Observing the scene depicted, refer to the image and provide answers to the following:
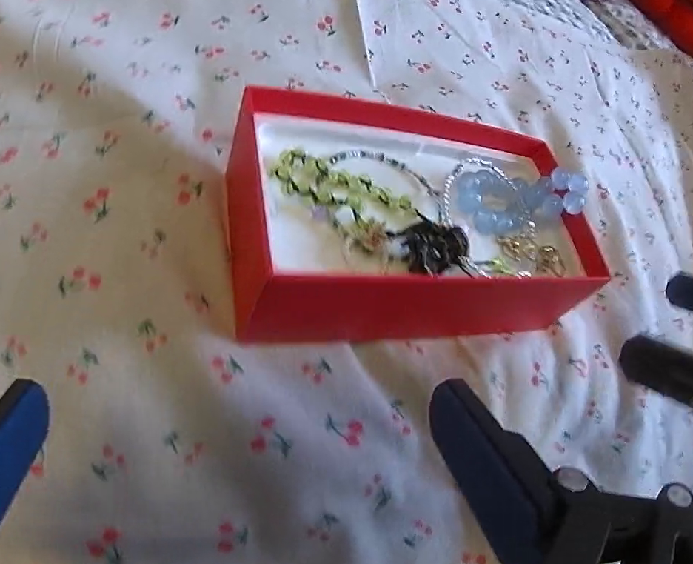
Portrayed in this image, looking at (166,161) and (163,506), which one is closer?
(163,506)

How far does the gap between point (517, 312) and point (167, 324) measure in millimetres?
159

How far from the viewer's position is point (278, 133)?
0.19 metres

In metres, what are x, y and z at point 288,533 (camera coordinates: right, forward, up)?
(-0.017, 0.155, -0.096)

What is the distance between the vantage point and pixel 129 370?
160 millimetres

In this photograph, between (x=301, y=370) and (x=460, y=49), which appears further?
(x=460, y=49)

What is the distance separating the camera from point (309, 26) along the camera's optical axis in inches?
11.30

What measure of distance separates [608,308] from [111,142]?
31.9 centimetres

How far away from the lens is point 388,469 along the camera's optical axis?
0.18m

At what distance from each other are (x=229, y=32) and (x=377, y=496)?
0.930ft

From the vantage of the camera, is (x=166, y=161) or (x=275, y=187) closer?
(x=275, y=187)

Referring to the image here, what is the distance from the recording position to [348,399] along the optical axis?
0.618 ft

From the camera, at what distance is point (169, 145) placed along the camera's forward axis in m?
0.20

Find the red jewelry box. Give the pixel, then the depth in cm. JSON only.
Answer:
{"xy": [404, 302], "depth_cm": 17.0}

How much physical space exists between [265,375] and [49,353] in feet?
0.29

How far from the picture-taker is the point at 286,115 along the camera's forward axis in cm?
19.1

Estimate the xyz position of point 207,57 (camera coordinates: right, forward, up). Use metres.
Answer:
(-0.081, 0.249, 0.140)

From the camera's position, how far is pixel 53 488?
0.431 ft
